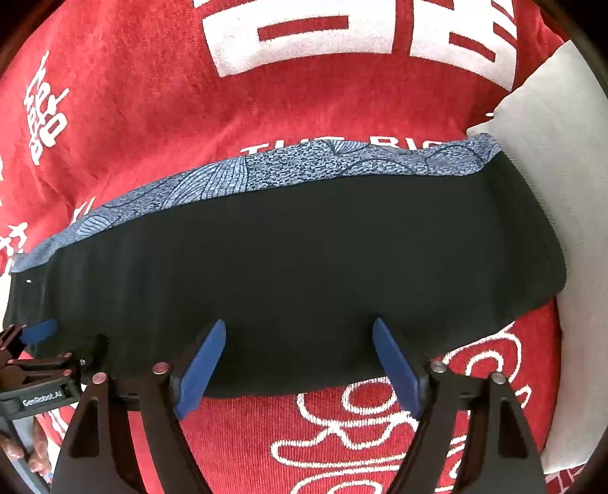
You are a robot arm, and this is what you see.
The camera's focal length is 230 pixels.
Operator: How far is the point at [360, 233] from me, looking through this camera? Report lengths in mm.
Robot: 136 millimeters
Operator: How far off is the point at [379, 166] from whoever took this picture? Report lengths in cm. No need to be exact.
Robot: 14 centimeters
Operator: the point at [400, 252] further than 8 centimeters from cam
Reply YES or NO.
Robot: YES
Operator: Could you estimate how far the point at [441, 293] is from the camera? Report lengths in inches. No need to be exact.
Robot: 5 inches
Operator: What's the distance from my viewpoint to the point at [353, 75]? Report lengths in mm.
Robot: 167 millimeters
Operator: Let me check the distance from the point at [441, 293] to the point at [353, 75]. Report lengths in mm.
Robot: 203 millimeters
